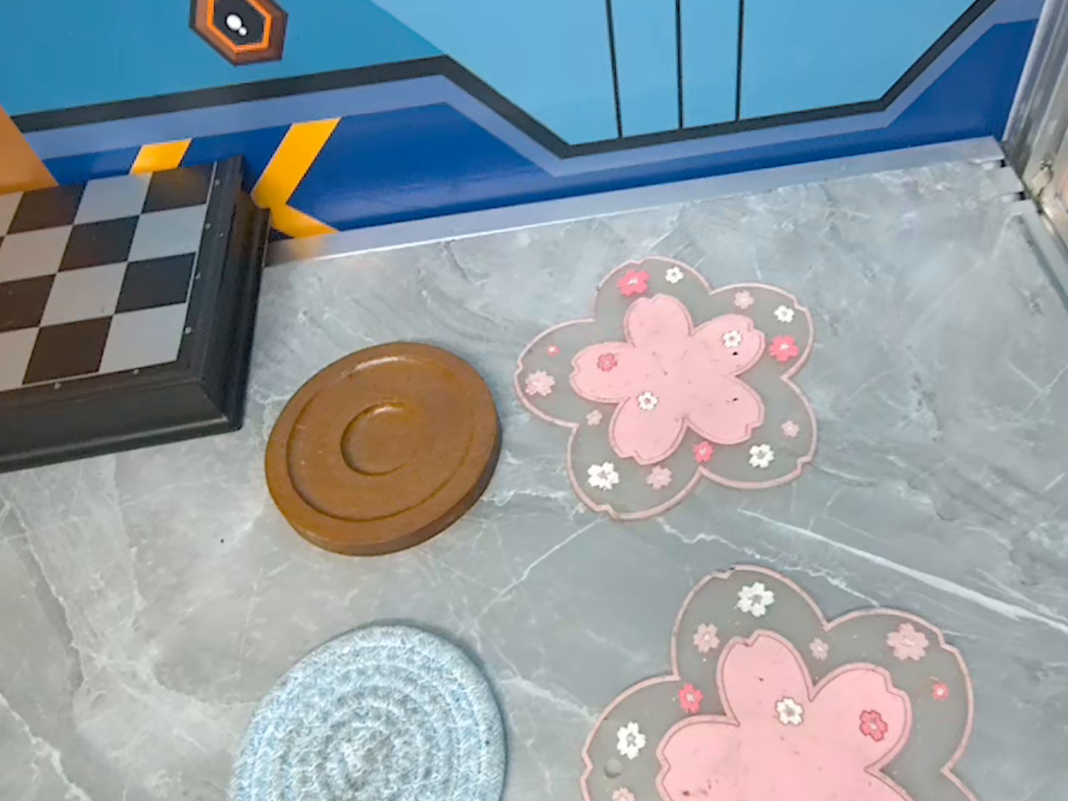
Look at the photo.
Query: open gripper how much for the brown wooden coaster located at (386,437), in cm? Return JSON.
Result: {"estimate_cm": 10.7}
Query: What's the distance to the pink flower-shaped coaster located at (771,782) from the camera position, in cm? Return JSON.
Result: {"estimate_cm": 30.4}
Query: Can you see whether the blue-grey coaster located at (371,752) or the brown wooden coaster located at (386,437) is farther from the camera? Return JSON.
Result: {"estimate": "brown wooden coaster"}
